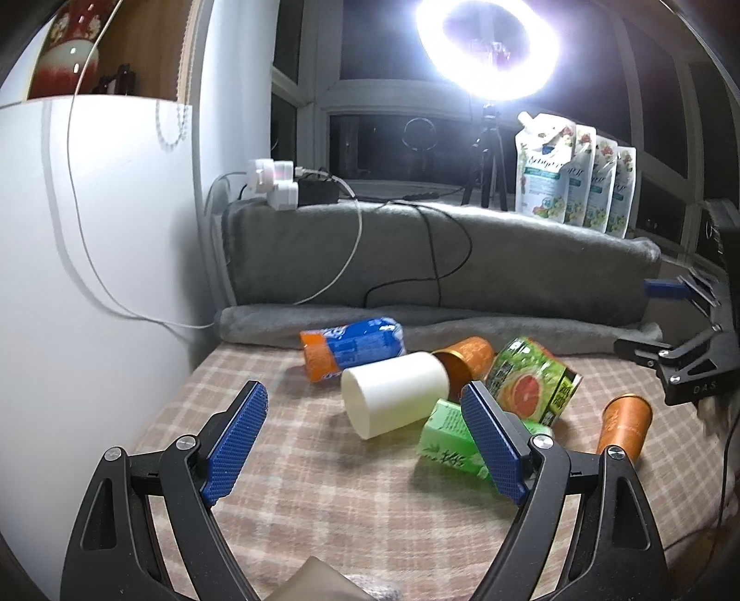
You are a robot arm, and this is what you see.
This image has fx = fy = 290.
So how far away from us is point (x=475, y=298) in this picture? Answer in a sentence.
It's 0.411 meters away.
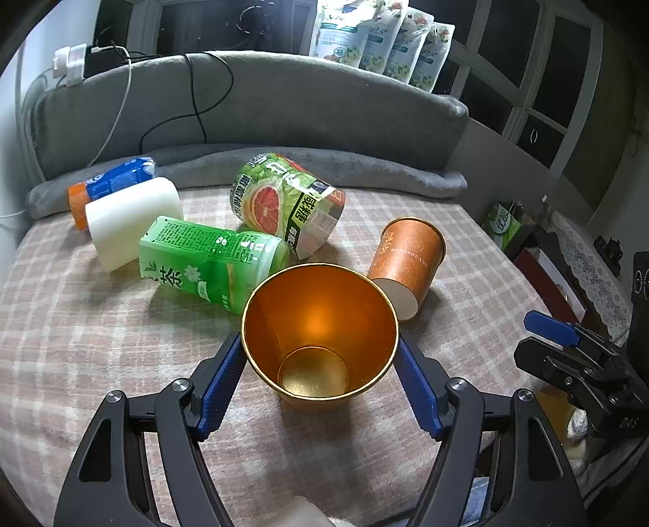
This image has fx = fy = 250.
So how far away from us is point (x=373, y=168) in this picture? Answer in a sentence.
It's 0.378 meters away.
